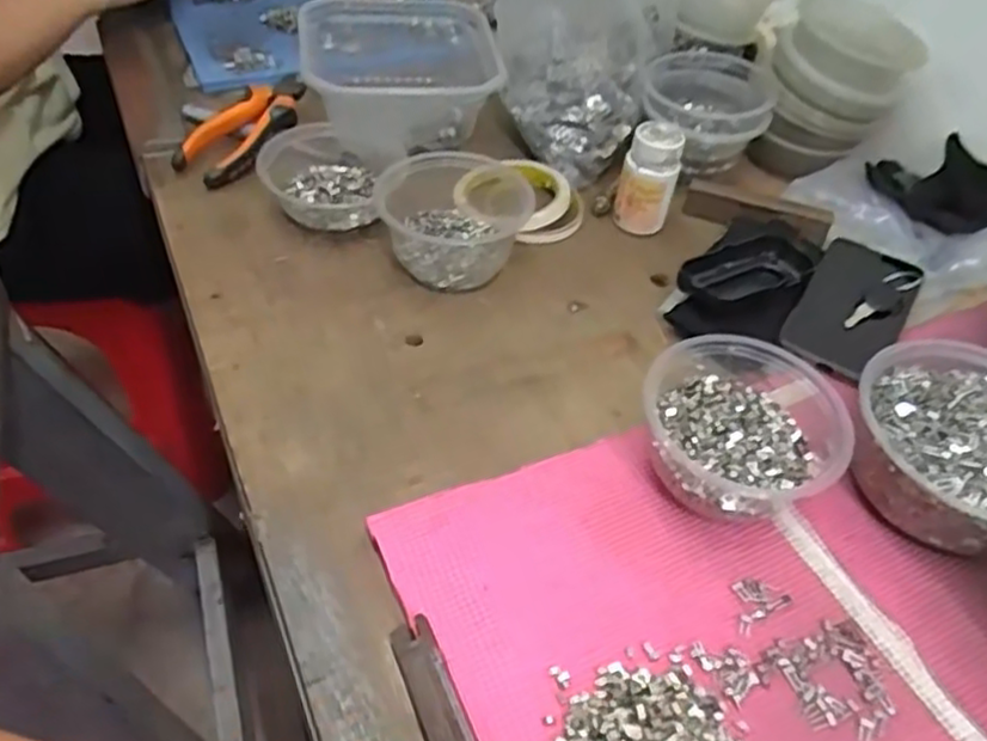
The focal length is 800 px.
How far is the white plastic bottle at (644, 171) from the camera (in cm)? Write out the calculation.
Opposite edges: (665, 122), (632, 234)
Actual size across the view ≈ 9.5 cm
Size in pixels = √((665 − 632)² + (234 − 122)²) = 117 px
Depth = focal length × actual size / size in pixels = 800 × 9.5 / 117 = 65.0 cm
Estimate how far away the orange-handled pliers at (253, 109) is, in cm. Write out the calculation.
Opposite edges: (305, 84), (205, 185)
Actual size across the view ≈ 12.2 cm
Size in pixels = √((305 − 205)² + (185 − 84)²) = 142 px
Depth = focal length × actual size / size in pixels = 800 × 12.2 / 142 = 68.7 cm
